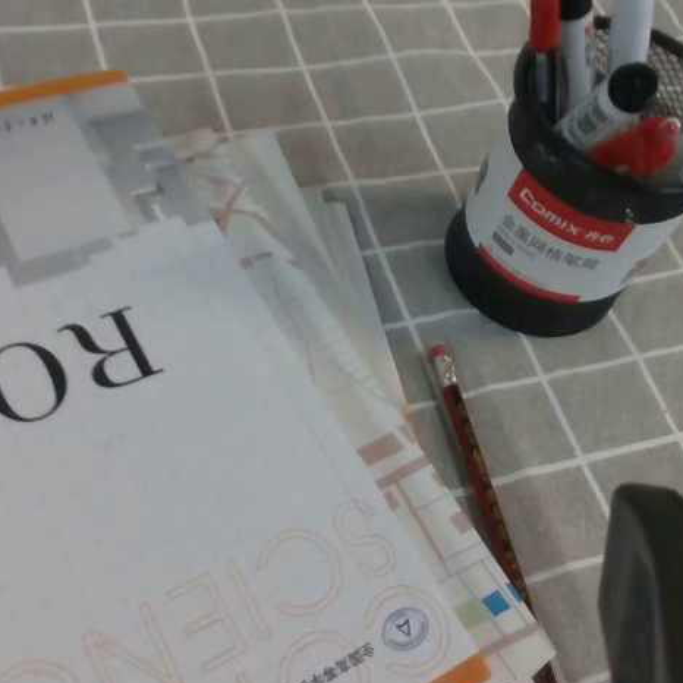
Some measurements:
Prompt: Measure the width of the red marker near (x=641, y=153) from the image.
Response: approx. 0.7 in

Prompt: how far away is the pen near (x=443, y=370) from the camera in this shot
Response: approx. 14.1 in

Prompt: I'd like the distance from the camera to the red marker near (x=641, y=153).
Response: approx. 11.2 in

